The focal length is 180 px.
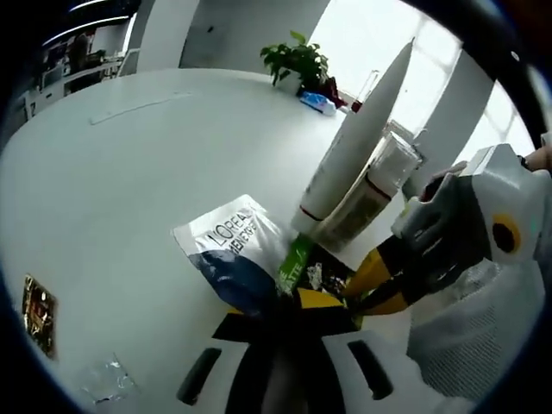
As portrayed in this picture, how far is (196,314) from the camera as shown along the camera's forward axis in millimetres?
97

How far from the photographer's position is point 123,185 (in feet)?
0.45

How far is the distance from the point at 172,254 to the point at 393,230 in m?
0.17

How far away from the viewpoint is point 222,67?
2137 millimetres

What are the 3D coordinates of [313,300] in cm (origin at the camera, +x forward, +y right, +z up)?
(8.2, 1.7, -4.7)

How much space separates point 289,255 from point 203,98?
17.10 inches

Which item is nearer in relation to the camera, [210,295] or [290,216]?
[210,295]

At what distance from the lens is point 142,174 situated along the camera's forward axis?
15.7 cm

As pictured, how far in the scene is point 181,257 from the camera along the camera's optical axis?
121mm

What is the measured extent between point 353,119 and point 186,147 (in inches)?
8.21

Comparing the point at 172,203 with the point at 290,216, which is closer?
the point at 172,203

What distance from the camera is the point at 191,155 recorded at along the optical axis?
0.676ft

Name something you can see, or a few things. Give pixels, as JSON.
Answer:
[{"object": "clear bottle", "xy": [371, 190]}, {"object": "small square", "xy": [38, 304]}]

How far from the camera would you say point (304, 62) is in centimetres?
66.9

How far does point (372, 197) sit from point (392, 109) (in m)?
0.07

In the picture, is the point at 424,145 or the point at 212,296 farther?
the point at 424,145

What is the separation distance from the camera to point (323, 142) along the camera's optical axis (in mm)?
401

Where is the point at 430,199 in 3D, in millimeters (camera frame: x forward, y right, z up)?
(101, 112, 5)
